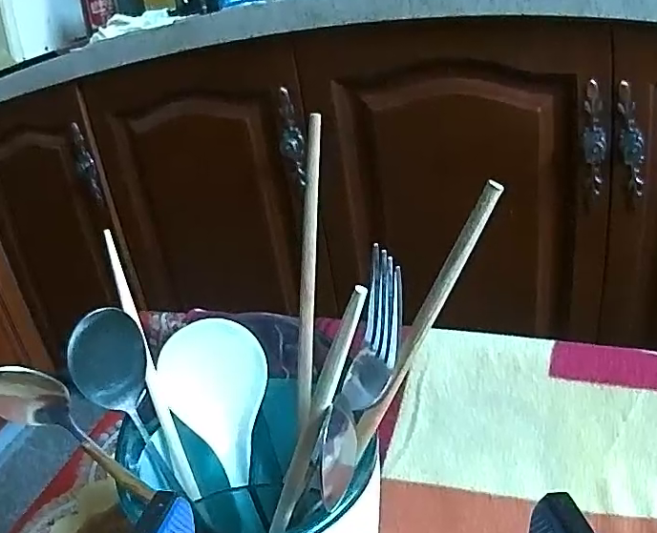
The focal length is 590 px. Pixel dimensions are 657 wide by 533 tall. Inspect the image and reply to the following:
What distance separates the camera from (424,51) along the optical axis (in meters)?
0.681

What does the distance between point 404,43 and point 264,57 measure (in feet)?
0.634

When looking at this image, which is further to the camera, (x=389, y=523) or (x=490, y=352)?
(x=490, y=352)

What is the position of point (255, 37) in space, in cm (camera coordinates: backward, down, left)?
(-74.9, -31.0, 9.9)

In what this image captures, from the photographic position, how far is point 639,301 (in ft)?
2.360

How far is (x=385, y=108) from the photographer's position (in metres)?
0.738

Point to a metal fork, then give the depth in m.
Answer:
(384, 315), 0.200 m

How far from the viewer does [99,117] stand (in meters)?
0.913

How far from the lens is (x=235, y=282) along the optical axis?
98.0 centimetres

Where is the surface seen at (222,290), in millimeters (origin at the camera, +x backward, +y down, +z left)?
(-1001, 39, 182)

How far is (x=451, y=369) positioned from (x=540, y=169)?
409 mm

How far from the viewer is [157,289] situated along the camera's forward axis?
1060mm

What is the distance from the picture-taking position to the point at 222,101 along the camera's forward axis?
818 mm

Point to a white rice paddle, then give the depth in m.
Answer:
(220, 391), 0.281 m

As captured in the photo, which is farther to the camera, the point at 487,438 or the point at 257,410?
the point at 487,438

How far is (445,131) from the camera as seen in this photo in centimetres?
72.4

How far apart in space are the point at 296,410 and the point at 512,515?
150 millimetres

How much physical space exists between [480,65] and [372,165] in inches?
7.94
